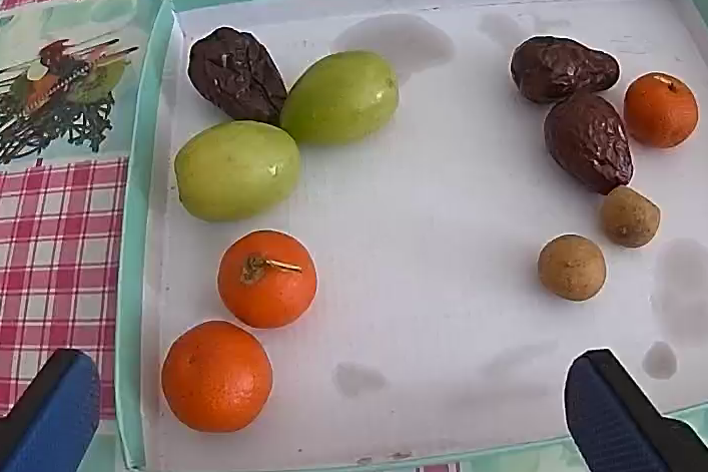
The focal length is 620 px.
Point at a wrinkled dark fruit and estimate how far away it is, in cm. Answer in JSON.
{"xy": [233, 74], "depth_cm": 26.1}
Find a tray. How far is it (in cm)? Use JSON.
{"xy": [434, 346], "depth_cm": 21.8}
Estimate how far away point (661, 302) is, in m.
0.22
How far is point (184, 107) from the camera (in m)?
0.29
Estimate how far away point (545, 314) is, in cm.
22.0
